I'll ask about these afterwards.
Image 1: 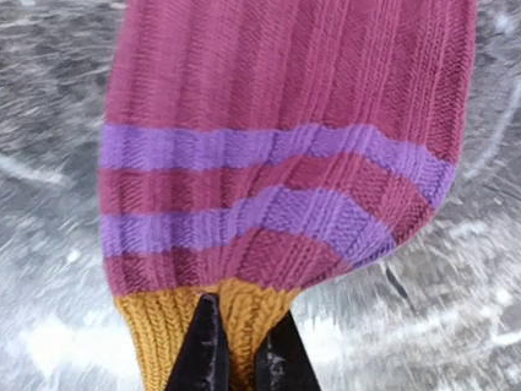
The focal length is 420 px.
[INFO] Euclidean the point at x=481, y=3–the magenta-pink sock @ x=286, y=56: 7.6 centimeters
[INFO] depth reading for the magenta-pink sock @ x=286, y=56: 10.6 centimeters
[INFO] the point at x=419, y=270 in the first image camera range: 13.9 centimeters
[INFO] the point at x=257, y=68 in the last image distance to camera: 10.6 centimeters
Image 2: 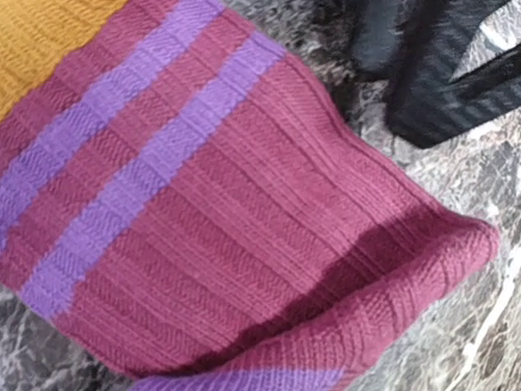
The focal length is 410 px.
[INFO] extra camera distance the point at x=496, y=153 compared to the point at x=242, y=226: 3.4 centimeters
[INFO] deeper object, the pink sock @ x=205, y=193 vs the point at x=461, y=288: the point at x=461, y=288
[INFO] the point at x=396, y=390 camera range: 10.8 centimeters
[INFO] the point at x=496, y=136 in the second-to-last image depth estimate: 12.8 centimeters
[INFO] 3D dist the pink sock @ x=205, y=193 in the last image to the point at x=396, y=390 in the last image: 8.1 centimeters
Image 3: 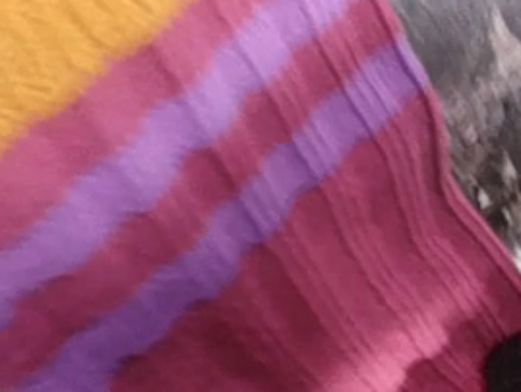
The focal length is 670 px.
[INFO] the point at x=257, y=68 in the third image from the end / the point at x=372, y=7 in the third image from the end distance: 3.8 centimeters
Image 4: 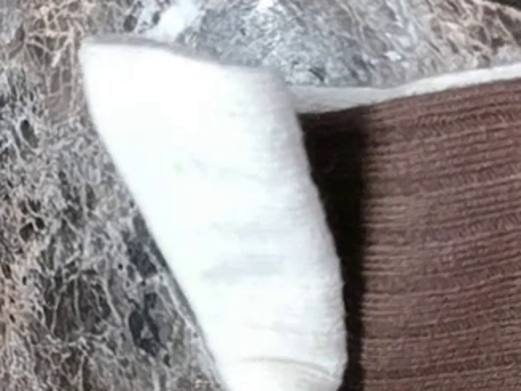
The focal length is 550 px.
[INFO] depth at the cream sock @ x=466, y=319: 7.1 centimeters
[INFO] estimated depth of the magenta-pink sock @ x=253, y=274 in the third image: 10.8 centimeters
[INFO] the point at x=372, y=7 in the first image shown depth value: 10.6 centimeters
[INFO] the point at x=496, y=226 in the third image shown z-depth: 15.4 centimeters
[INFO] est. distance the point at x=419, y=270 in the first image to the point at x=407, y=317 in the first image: 1.8 centimeters
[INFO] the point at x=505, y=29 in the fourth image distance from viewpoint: 7.2 centimeters
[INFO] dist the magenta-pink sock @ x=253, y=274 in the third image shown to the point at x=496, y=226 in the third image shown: 7.4 centimeters
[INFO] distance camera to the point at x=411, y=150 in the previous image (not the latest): 12.2 centimeters
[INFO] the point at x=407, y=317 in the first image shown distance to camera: 14.3 centimeters
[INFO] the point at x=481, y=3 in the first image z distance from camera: 11.9 centimeters
